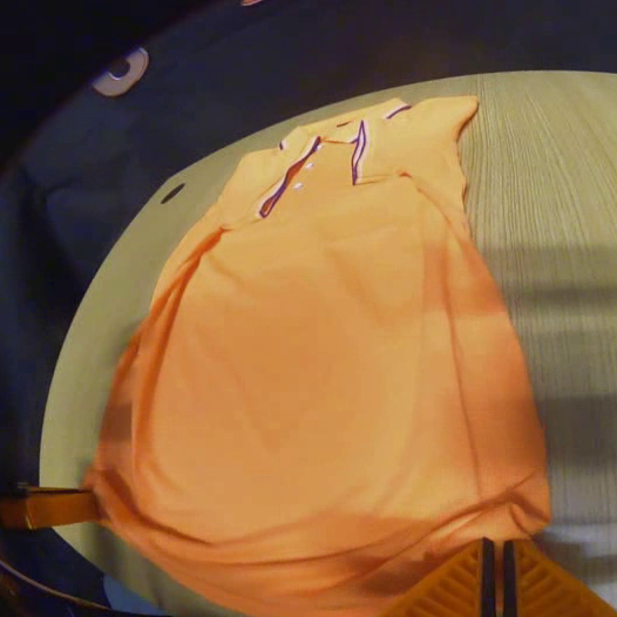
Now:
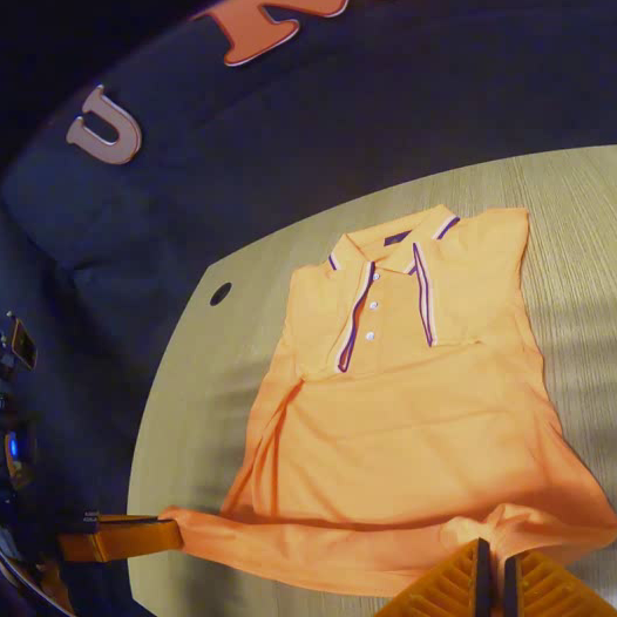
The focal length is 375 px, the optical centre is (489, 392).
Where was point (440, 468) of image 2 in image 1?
[332, 280]
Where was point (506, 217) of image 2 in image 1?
[455, 101]
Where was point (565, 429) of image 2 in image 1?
[482, 242]
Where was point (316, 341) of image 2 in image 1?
[244, 198]
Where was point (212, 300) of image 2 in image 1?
[164, 200]
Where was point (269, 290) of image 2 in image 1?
[217, 179]
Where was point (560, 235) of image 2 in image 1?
[507, 116]
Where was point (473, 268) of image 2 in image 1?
[414, 132]
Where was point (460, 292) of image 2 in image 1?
[395, 147]
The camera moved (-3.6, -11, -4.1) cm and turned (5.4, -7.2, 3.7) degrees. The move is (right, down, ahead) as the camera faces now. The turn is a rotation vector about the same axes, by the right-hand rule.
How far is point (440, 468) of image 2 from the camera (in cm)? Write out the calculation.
Same point in image 1: (332, 280)
Lens distortion: too large to triangulate
Depth ≈ 25.5 cm
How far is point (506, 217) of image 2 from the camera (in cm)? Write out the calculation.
Same point in image 1: (455, 101)
Lens distortion: too large to triangulate
Depth ≈ 37.3 cm
